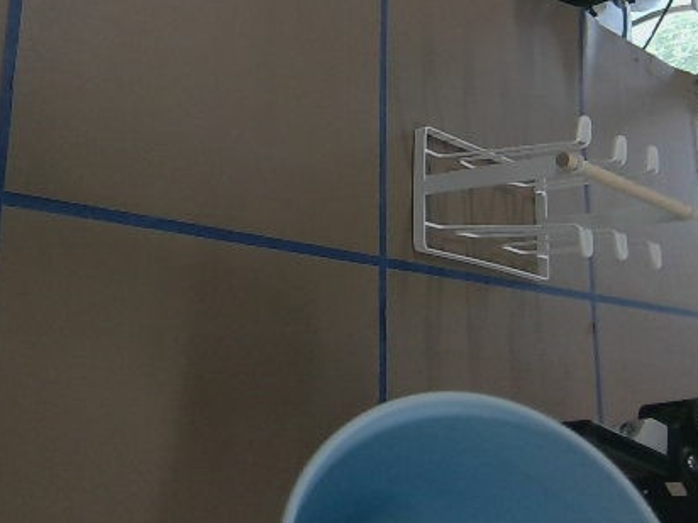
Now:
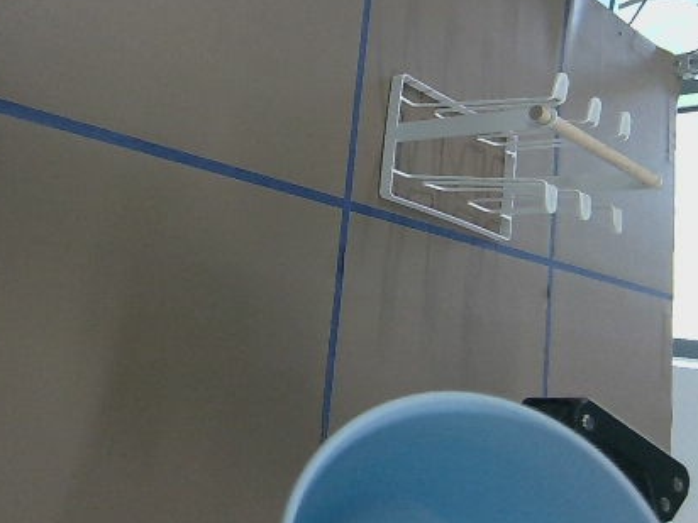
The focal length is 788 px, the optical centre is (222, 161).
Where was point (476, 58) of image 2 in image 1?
[496, 102]
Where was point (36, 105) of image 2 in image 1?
[72, 199]
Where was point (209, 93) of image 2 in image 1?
[237, 168]
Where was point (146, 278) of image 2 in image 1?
[191, 358]
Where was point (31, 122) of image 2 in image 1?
[69, 216]
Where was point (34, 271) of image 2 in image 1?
[82, 363]
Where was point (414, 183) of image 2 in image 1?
[446, 233]
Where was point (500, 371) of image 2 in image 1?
[553, 415]
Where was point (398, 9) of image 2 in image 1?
[414, 63]
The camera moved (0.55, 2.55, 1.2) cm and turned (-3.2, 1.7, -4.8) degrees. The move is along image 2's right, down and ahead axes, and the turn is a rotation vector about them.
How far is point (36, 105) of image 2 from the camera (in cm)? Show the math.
In image 1: (72, 199)
Lens distortion: small
Without the rotation = (72, 199) rotated by (3.2, -1.7, 4.8) degrees = (47, 141)
Shift in y = 141 − 105 = 36 px
Pixels from centre = 141 − 161 = -20 px
Depth = (focal length × move down − pixels from centre × move ahead) ÷ shift = (788 × 2.55 − (-20) × 1.2) ÷ 36 = (2009.4 − (-24)) ÷ 36 = 2033.4 ÷ 36 = 56.5 cm
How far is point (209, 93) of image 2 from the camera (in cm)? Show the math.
In image 1: (237, 168)
Lens distortion: small
Without the rotation = (237, 168) rotated by (3.2, -1.7, 4.8) degrees = (215, 124)
Shift in y = 124 − 93 = 31 px
Pixels from centre = 124 − 161 = -37 px
Depth = (focal length × move down − pixels from centre × move ahead) ÷ shift = (788 × 2.55 − (-37) × 1.2) ÷ 31 = (2009.4 − (-44.4)) ÷ 31 = 2053.8 ÷ 31 = 66.3 cm
